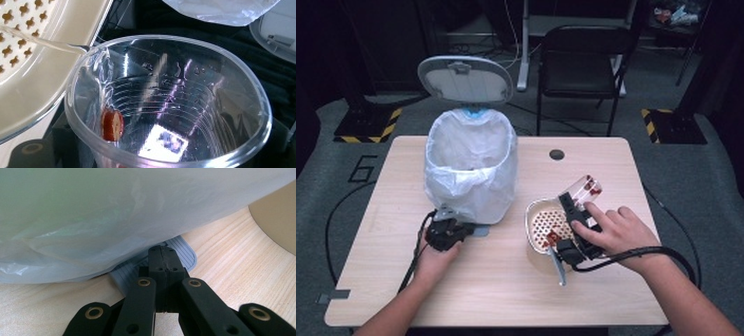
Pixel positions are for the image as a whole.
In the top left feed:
camera to the surface at 58,12 longer than camera to the surface at 154,8?
1. No
2. Yes
1

Say the depth of the surface at 9,58.
1. 23.9 cm
2. 12.8 cm
2

What distance is the surface at 21,64 from the camera at?
1. 36.5 cm
2. 22.5 cm
3. 13.9 cm
3

which is deeper the surface at 247,17 or the surface at 208,68
1. the surface at 247,17
2. the surface at 208,68
1

From this vantage point, how far off is the surface at 142,6?
1. 28.3 cm
2. 253.2 cm
3. 58.8 cm
4. 122.0 cm
2

Calculate the distance from the surface at 154,8 to the surface at 21,64.
1. 115.6 cm
2. 244.8 cm
3. 25.8 cm
4. 54.6 cm
2

